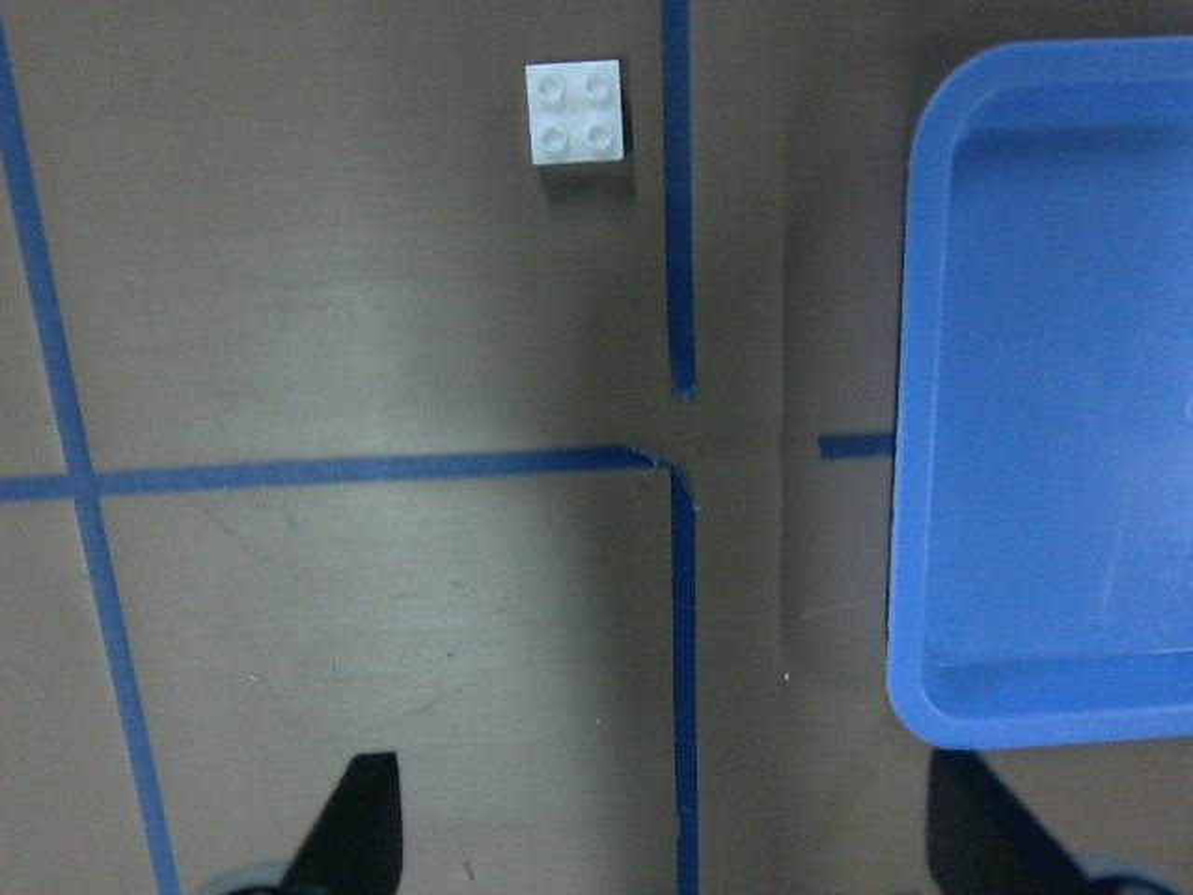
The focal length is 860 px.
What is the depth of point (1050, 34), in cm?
31.3
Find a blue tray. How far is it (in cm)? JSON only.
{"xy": [1041, 554], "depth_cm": 37.0}
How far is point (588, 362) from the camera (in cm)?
34.2
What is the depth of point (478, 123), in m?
0.317
